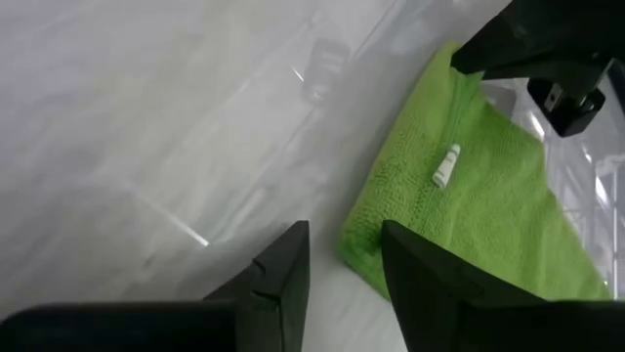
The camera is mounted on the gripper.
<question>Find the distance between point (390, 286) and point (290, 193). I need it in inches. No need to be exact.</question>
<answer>It's about 2 inches.</answer>
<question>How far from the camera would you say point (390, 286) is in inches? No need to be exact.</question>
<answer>The camera is 4 inches from point (390, 286).</answer>
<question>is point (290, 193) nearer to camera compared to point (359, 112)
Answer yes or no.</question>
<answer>yes</answer>
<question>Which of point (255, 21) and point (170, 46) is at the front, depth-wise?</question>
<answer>That would be point (170, 46).</answer>
